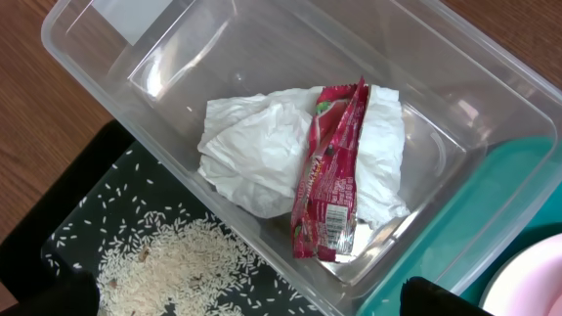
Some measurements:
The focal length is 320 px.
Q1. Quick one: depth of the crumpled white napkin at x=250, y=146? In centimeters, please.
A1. 23.7 cm

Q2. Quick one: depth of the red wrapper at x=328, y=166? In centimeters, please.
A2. 23.1 cm

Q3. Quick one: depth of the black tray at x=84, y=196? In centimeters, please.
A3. 31.5 cm

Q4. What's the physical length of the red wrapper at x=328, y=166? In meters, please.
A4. 0.127 m

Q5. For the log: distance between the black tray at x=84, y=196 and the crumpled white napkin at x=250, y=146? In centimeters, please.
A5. 18.8 cm

